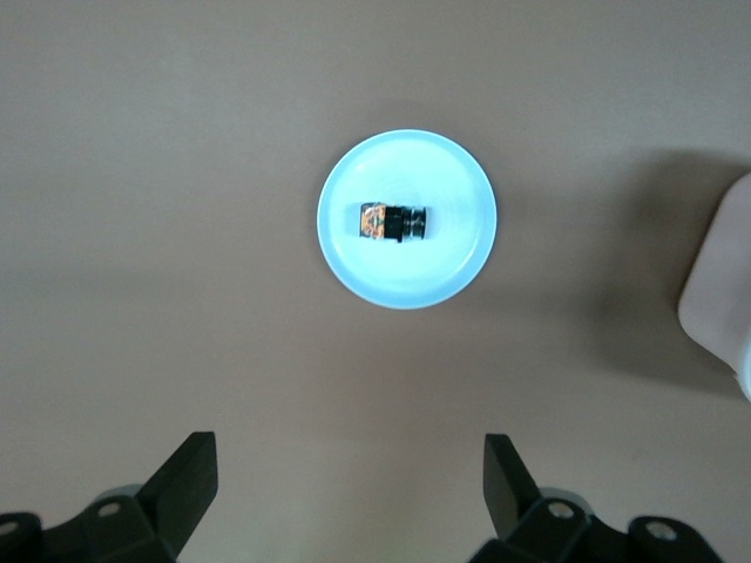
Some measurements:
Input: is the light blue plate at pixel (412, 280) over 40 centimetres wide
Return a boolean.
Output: False
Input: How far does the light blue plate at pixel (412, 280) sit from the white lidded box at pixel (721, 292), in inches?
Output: About 11.7 inches
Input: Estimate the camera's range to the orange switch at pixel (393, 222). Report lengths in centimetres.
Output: About 46.0 centimetres
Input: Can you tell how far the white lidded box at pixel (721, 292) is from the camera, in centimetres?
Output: About 42.9 centimetres
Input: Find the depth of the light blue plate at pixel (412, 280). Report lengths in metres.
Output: About 0.501 metres
